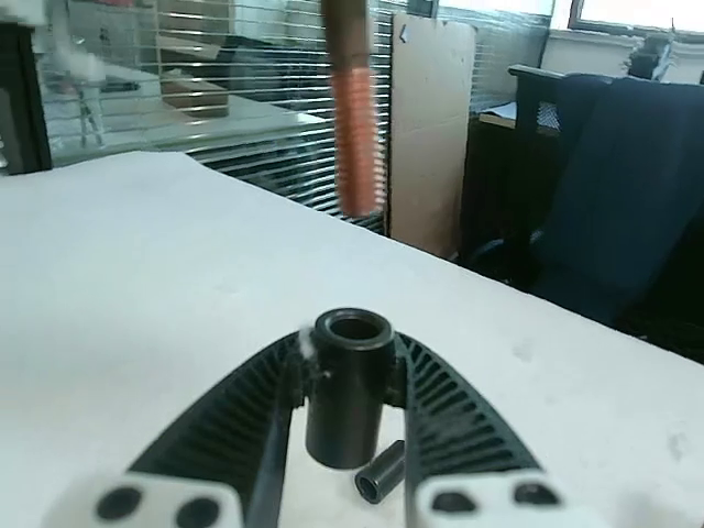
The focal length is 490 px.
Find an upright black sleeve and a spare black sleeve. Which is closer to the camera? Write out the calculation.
Upright black sleeve: at (350, 385), depth ≈ 11.6 cm
Spare black sleeve: at (380, 482), depth ≈ 25.0 cm
Compare the depths: 11.6 < 25.0
Answer: upright black sleeve
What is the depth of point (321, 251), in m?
0.524
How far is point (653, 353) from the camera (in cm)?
41.3
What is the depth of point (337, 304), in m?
0.428
